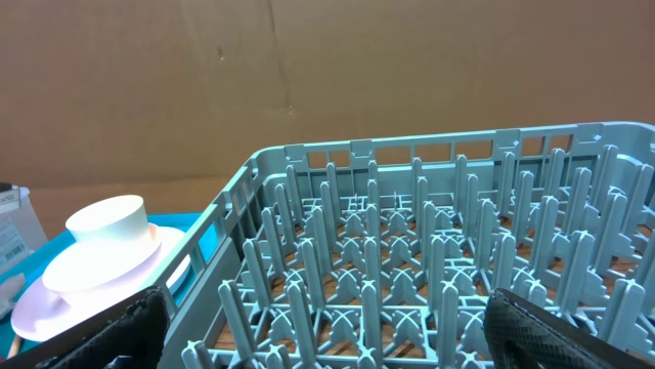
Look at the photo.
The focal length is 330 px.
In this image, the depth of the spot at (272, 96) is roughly 57.7 centimetres.
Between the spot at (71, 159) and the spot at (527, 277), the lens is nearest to the spot at (527, 277).
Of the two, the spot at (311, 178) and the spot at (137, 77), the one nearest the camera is the spot at (311, 178).
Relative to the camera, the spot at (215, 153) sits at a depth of 64.5 centimetres.
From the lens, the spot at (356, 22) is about 50.5 centimetres away.
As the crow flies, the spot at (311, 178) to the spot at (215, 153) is 26.8 centimetres.
